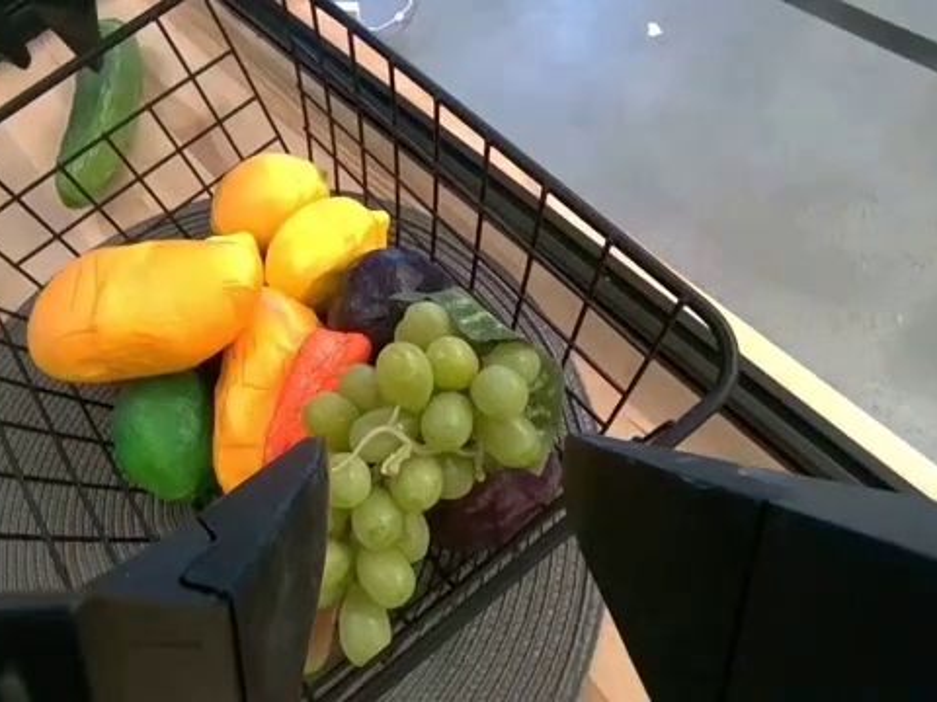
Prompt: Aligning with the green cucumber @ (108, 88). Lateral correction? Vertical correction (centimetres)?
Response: left: 20.3cm, then up: 7.3cm

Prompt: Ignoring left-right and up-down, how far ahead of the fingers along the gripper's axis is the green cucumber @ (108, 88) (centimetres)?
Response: 36.5cm

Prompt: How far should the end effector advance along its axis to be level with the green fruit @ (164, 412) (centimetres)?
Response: 16.3cm

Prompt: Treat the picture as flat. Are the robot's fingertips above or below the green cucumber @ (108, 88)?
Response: below

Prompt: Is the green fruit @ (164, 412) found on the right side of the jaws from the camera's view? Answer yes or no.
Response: no

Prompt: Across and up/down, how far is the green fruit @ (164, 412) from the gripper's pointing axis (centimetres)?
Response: left: 11.3cm, then down: 7.0cm

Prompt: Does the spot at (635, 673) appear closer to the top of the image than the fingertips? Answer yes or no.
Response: no

